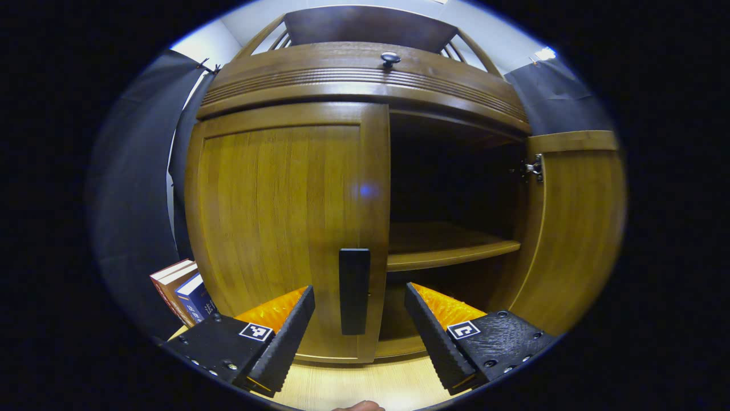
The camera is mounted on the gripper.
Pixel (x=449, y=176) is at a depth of 49 cm.
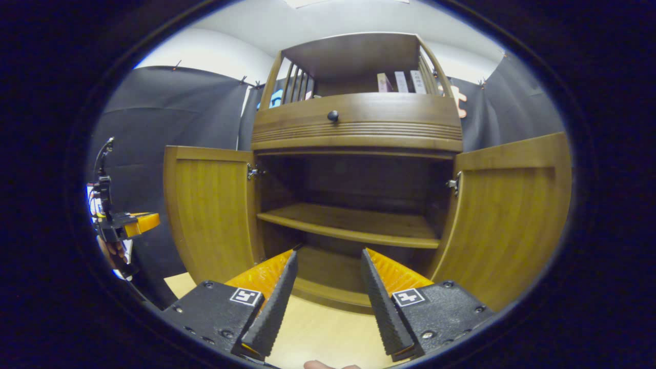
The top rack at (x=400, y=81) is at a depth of 49 cm.
